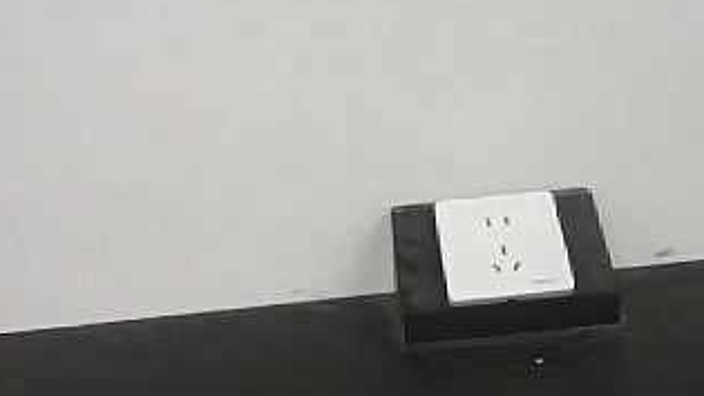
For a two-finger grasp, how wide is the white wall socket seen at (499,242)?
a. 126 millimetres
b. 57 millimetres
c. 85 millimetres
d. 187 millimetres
c
